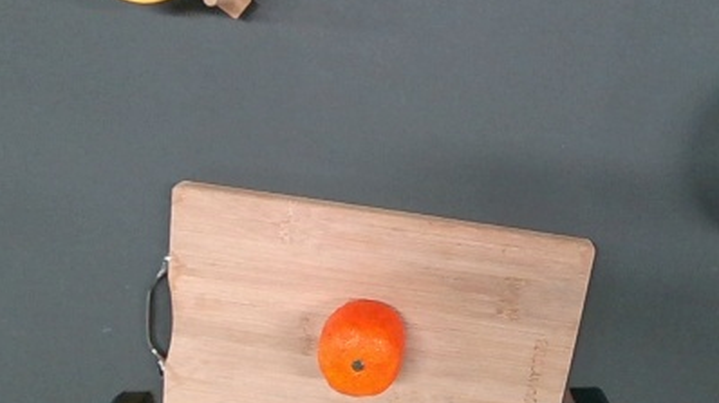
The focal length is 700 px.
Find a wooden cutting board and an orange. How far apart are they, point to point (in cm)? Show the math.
Wooden cutting board: at (488, 297), depth ≈ 55.1 cm
Orange: at (364, 333), depth ≈ 51.3 cm
Offset in the image plane ≈ 9.8 cm
Depth offset = 55.1 - 51.3 = 3.8 cm
Total distance = sqrt(offset in the image plane^2 + depth offset^2) = sqrt(9.8^2 + 3.8^2) = 10.5 cm
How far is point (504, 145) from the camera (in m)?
0.534
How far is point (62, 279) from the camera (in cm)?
58.0
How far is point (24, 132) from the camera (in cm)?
55.0
